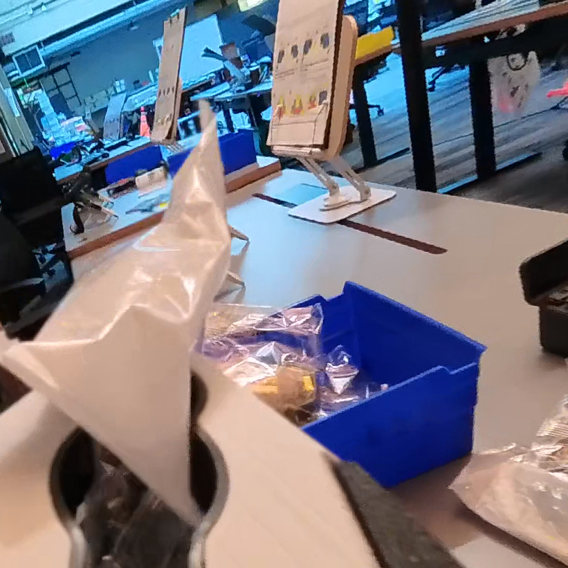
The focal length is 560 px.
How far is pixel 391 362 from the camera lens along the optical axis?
59.3 cm

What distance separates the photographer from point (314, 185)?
65.14 inches

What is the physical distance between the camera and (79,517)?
0.133m

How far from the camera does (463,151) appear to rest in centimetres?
424.2
